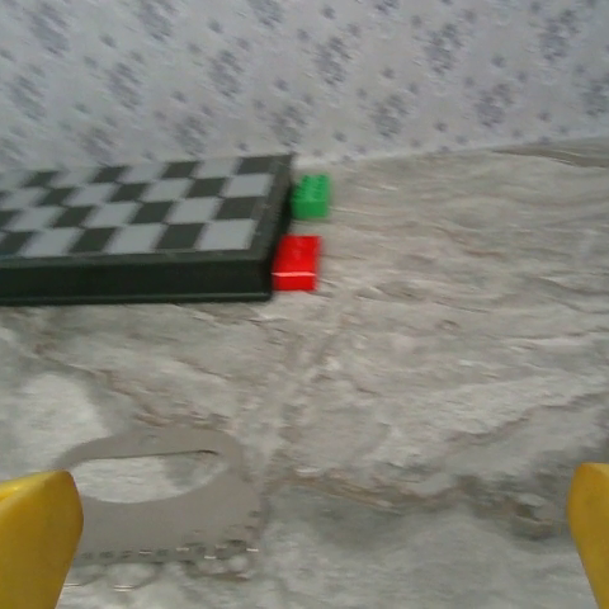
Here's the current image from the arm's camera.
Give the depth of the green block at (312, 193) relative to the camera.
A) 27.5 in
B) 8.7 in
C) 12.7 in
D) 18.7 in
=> D)
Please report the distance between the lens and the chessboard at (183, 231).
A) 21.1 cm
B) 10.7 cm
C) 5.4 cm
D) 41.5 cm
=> D)
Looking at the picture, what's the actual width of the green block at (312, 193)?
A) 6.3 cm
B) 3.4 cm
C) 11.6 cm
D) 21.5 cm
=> B)
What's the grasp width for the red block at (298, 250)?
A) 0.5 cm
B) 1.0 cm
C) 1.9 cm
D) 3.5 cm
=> D)
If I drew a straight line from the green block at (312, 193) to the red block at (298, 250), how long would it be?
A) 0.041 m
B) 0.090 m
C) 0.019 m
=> B)
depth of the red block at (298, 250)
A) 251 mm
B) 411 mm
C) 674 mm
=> B)
